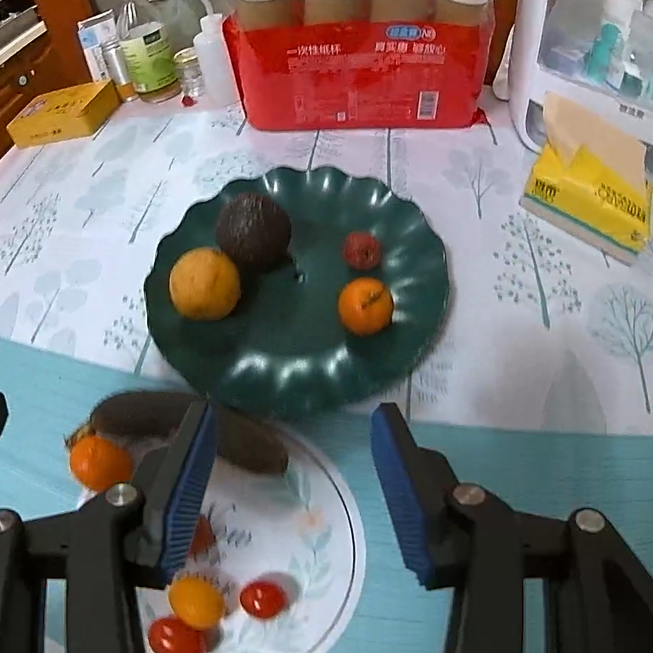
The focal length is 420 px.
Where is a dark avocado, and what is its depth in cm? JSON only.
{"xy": [255, 227], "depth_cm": 31.7}
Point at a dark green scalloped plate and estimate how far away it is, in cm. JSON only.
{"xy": [282, 356], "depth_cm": 30.9}
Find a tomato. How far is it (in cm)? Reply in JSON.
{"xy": [262, 600], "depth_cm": 20.0}
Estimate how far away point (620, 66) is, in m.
0.30
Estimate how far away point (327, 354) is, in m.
0.31
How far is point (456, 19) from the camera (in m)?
0.33
